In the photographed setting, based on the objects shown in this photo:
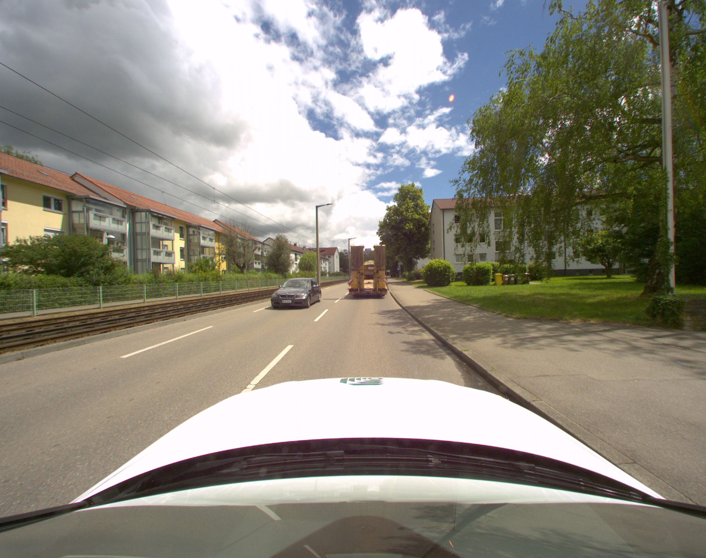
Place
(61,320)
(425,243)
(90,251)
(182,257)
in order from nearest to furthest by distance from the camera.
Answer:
1. (61,320)
2. (90,251)
3. (182,257)
4. (425,243)

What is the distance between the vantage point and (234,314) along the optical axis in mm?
10048

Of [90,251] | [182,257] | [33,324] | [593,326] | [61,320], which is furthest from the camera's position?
[182,257]

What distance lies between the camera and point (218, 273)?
2682cm

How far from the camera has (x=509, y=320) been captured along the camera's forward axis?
25.1 ft

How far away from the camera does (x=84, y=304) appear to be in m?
12.8

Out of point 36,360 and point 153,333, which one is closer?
point 36,360

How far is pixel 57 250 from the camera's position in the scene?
14.1 metres

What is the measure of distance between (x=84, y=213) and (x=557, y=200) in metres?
32.3

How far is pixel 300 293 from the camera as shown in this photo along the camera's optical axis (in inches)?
494

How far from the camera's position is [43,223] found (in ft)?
66.8

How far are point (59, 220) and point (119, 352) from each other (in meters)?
26.3

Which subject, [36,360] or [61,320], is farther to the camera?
[61,320]

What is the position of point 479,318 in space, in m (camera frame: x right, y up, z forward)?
(3.60, -1.19, 7.81)

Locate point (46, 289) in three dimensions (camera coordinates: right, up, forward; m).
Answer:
(-15.49, -0.61, 13.15)

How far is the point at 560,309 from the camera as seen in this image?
805 centimetres

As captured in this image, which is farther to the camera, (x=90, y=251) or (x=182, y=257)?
(x=182, y=257)

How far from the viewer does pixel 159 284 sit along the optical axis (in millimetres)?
19595

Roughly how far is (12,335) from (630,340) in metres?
14.9

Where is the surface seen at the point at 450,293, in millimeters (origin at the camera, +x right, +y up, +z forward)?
(5383, -939, 15442)

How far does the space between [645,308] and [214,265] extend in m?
32.2

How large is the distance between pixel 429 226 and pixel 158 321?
135 feet

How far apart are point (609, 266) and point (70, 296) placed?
42.3 m
